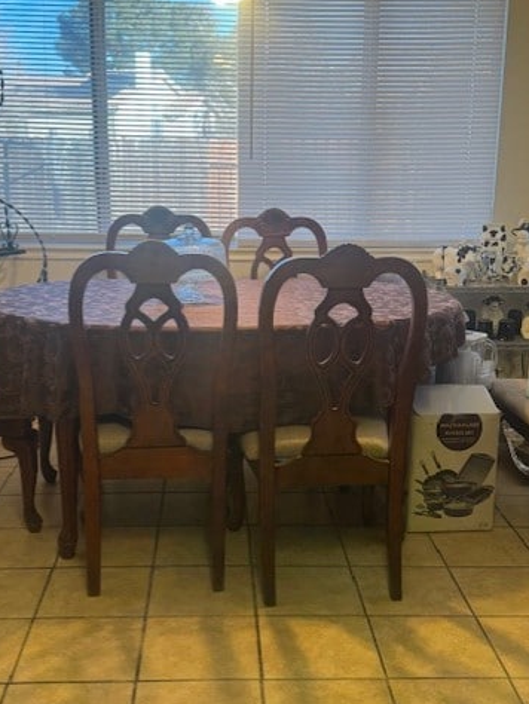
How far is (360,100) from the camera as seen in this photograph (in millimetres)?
4063

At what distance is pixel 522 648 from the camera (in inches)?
86.3

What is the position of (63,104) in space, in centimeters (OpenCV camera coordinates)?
(-99, -122, 398)

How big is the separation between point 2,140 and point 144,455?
2333 mm

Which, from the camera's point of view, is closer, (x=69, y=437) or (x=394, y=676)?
(x=394, y=676)

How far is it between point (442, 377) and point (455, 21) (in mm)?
1946

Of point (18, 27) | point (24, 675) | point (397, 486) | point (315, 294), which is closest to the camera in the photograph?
point (24, 675)

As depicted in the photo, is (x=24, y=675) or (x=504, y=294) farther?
(x=504, y=294)

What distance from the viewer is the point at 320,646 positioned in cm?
218

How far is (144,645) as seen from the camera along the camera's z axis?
2.18 metres

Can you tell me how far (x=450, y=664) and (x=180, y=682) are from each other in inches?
27.5

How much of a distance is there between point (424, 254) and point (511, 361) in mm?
712

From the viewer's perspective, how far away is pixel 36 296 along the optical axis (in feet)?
9.24

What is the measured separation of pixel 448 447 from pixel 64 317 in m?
1.34

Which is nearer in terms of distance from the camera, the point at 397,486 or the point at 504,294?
the point at 397,486

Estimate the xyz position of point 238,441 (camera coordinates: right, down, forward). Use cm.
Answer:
(-9, 29, 264)

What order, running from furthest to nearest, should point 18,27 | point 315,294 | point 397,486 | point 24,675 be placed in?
point 18,27
point 315,294
point 397,486
point 24,675

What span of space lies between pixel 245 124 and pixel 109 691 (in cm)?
286

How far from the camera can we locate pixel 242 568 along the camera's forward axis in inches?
102

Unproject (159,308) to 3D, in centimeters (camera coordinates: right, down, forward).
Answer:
(-35, -15, 273)

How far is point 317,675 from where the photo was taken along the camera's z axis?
2.06 m

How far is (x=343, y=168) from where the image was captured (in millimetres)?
4139

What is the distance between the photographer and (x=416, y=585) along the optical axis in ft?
8.19
